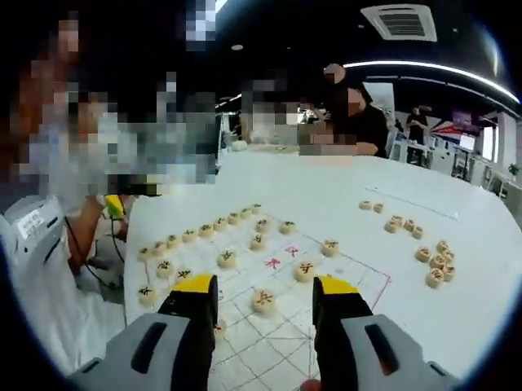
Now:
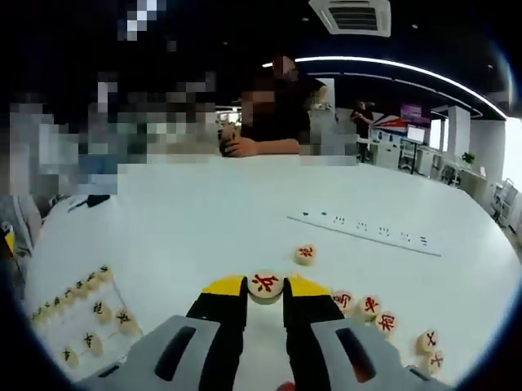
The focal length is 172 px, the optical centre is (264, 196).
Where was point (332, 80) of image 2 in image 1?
[390, 84]
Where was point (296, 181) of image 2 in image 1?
[368, 172]
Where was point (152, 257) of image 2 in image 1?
[292, 201]
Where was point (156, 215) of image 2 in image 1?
[278, 183]
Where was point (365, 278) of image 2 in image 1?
[409, 217]
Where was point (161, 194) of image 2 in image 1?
[271, 172]
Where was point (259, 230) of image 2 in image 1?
[353, 193]
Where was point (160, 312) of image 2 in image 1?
[310, 221]
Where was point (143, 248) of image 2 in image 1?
[282, 197]
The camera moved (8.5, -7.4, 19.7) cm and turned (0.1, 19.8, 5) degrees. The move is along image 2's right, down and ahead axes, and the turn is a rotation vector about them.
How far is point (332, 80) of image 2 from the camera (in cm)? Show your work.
In image 1: (390, 84)
Lens distortion: too large to triangulate
Estimated depth ≈ 306.8 cm
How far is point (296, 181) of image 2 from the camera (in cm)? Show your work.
In image 1: (368, 172)
Lens distortion: too large to triangulate
Estimated depth ≈ 46.6 cm
